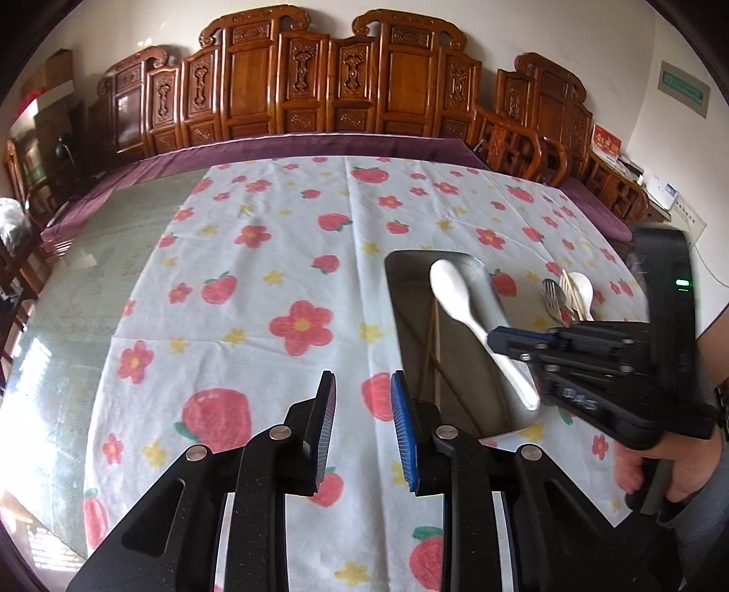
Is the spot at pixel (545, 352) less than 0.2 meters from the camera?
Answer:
yes
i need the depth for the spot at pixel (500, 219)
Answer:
I'd say 0.482 meters.
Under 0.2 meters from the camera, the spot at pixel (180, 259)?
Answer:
no
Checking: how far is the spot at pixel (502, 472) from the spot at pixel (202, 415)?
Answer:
Straight line: 0.261 meters.
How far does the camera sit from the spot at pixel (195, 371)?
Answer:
0.251 meters.
